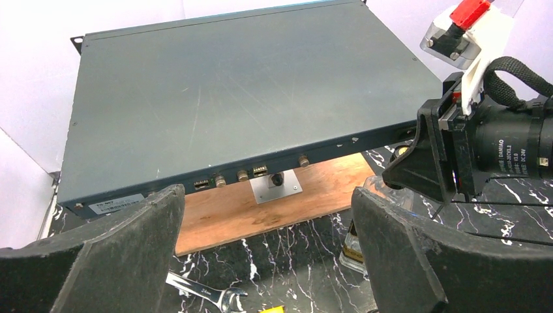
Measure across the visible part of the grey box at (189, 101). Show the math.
Physical span ≈ 43.5 cm
Opposite edges: (69, 130), (408, 49)
Apparent span = sqrt((408 - 69)^2 + (130 - 49)^2) = 349 px
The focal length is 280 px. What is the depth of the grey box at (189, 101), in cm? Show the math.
Depth = focal length * physical span / apparent span = 280 * 43.5 / 349 = 34.9 cm
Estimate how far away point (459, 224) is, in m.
0.550
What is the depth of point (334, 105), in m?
0.323
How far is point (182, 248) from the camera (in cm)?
52.3
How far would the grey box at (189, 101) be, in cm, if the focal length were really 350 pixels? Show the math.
Depth = focal length * physical span / apparent span = 350 * 43.5 / 349 = 43.6 cm
